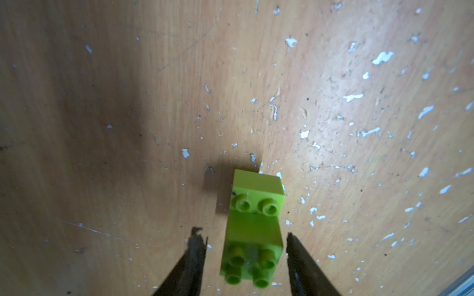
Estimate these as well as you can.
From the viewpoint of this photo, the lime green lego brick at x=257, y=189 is 9.4 cm away.
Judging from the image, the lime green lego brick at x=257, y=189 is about 3.0 cm long.
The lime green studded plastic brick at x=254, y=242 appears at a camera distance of 8.5 cm.
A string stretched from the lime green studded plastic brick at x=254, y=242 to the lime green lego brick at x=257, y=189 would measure 2.5 cm.
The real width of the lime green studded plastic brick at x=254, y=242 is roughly 3.0 cm.
